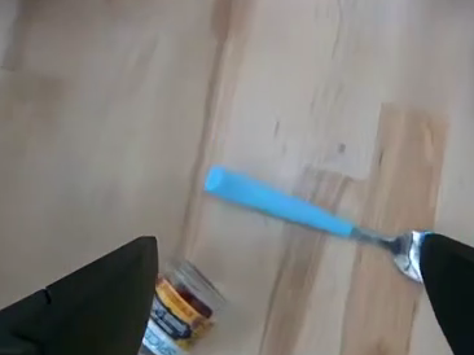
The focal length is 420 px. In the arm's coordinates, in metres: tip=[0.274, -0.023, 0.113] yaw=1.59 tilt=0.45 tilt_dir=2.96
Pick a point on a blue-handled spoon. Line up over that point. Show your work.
Blue-handled spoon: pixel (286, 211)
Where the gripper would land: (249, 234)
Gap right in the image ≈ 0.020 m
Gap up in the image ≈ 0.013 m
Image right, in the arm's axes = (cos(yaw), sin(yaw)) = (cos(1.59), sin(1.59)) = (-0.019, 1.000)
Image up, in the arm's axes = (-sin(yaw), cos(yaw)) = (-1.000, -0.019)
Move = gap right × image right + gap up × image up = 0.020 × (-0.019, 1.000) + 0.013 × (-1.000, -0.019) = (-0.013, 0.020) m
Target = tip + move = (0.274, -0.023) + (-0.013, 0.020) = (0.261, -0.003) m
Distance to move = √((-0.013)² + 0.020²) = 0.024 m
Lined up already (within 0.02 m)? 0.024 ≥ 0.02, so no
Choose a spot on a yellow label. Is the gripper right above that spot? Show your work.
Yellow label: pixel (174, 318)
Where the gripper would land: (249, 234)
Gap right in the image ≈ -0.039 m
Gap up in the image ≈ -0.036 m
Image right, in the arm's axes = (cos(yaw), sin(yaw)) = (cos(1.59), sin(1.59)) = (-0.019, 1.000)
Image up, in the arm's axes = (-sin(yaw), cos(yaw)) = (-1.000, -0.019)
Move = gap right × image right + gap up × image up = -0.039 × (-0.019, 1.000) + (-0.036) × (-1.000, -0.019) = (0.037, -0.038) m
Target = tip + move = (0.274, -0.023) + (0.037, -0.038) = (0.311, -0.061) m
Distance to move = √(0.037² + (-0.038)²) = 0.053 m
Lined up (within 0.02 m)? 0.053 ≥ 0.02, so no
